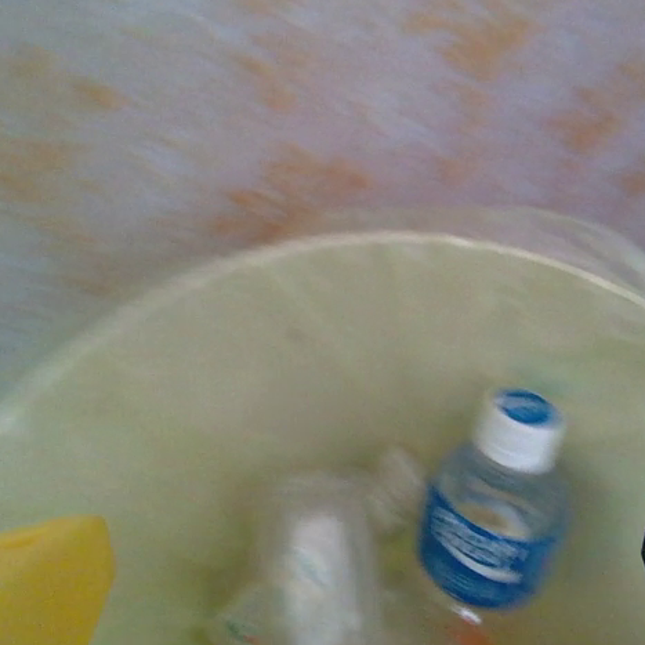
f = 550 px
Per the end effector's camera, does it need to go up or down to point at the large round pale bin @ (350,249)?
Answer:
Up.
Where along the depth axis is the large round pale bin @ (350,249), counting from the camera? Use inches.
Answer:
6.6 inches.
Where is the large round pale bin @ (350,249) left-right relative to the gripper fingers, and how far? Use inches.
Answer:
Left: 0.3 inches.
